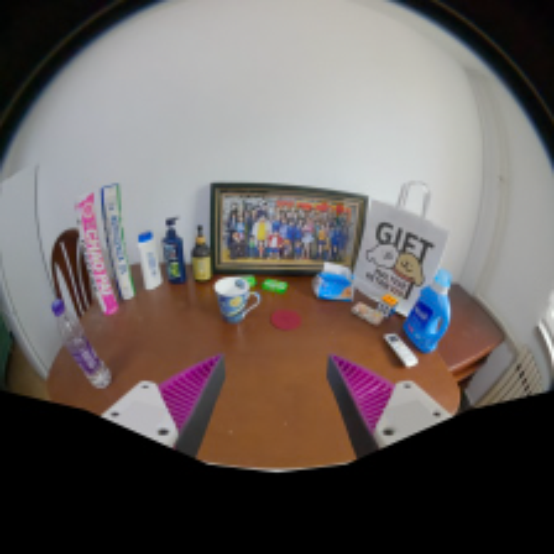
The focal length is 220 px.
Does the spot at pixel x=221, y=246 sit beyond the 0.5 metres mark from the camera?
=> Yes
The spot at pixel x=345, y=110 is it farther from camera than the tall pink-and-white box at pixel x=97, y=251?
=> Yes
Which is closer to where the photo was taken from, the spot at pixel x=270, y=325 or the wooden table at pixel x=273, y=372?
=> The wooden table at pixel x=273, y=372
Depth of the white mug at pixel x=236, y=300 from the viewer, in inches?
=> 21.1 inches
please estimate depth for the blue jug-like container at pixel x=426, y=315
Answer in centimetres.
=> 50.7 centimetres
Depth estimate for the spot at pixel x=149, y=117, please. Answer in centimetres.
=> 55.1 centimetres
